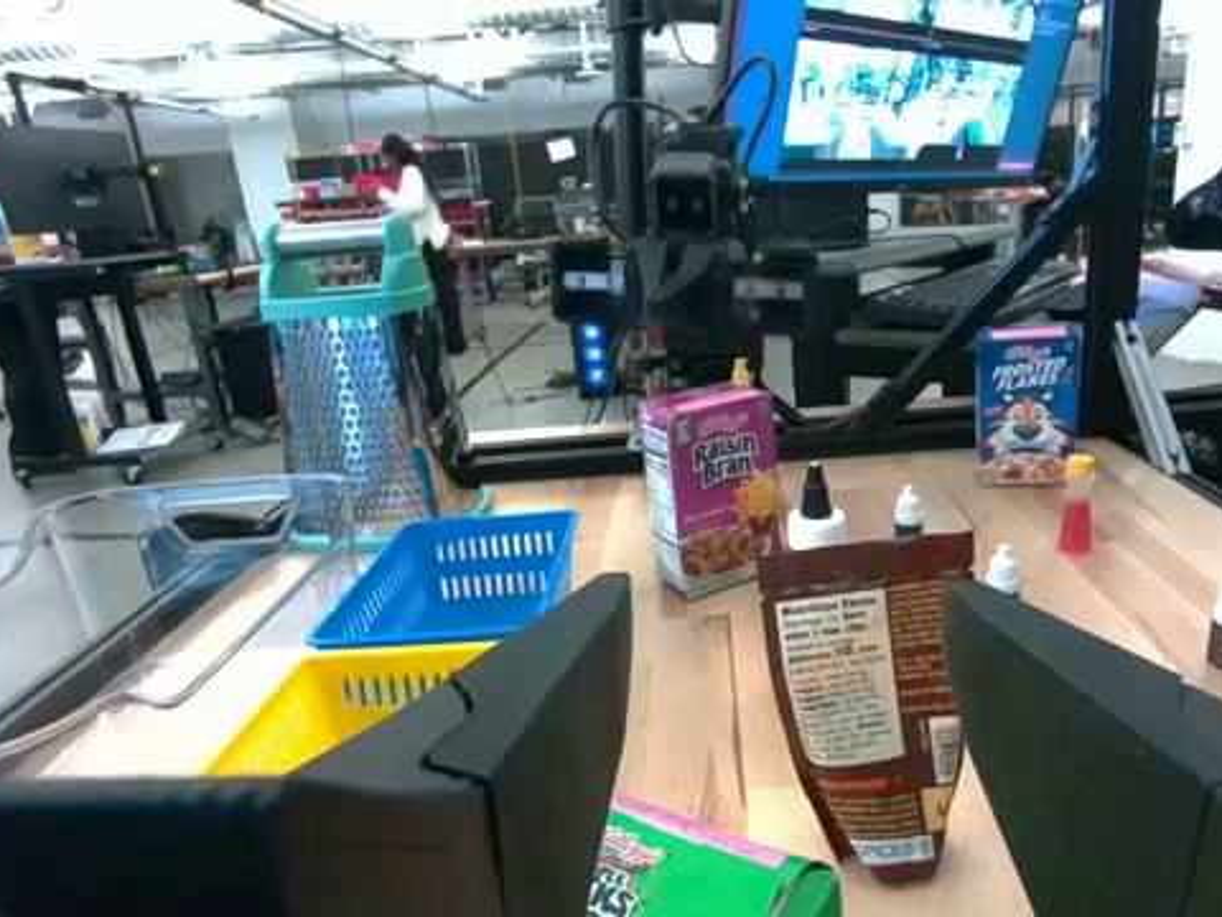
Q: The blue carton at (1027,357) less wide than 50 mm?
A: no
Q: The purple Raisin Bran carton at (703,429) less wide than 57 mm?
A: no
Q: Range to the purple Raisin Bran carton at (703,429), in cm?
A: 53.4 cm
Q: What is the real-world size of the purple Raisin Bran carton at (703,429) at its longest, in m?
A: 0.137 m
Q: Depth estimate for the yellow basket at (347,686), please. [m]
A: 0.371 m
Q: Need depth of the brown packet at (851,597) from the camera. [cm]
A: 28.9 cm
